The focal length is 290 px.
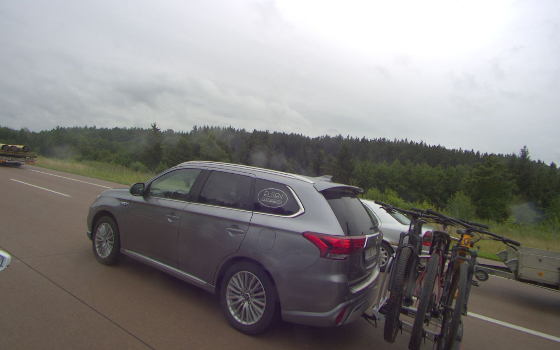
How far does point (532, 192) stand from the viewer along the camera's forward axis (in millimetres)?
52694

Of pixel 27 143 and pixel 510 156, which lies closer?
pixel 27 143

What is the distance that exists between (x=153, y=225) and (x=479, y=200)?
41.0 metres

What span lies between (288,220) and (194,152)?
7596 cm

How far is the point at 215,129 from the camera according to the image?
180 feet

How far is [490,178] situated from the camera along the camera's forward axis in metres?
33.9

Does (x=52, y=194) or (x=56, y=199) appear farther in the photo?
(x=52, y=194)

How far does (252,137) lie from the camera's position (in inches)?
2671

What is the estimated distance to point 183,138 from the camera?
79.5 meters

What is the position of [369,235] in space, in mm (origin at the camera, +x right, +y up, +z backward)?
(717, -408, -2327)

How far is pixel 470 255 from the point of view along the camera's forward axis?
5299mm

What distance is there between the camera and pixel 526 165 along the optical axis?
55.6 m

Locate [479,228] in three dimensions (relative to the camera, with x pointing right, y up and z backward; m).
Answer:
(15.28, -3.40, -22.18)

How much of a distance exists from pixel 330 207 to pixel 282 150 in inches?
2288

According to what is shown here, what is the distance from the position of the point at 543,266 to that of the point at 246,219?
8.20 feet

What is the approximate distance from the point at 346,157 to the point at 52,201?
48760 mm

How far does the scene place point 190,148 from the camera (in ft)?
245

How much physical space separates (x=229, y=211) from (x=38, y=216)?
6.32 metres

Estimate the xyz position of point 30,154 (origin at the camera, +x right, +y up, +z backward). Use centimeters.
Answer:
(-1954, 212, -2240)

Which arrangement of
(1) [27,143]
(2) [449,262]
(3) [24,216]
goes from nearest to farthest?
1. (2) [449,262]
2. (3) [24,216]
3. (1) [27,143]

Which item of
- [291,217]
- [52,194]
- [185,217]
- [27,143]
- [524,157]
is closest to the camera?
[291,217]

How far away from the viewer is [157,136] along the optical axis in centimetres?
7288

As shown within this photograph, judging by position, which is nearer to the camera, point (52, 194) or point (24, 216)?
point (24, 216)
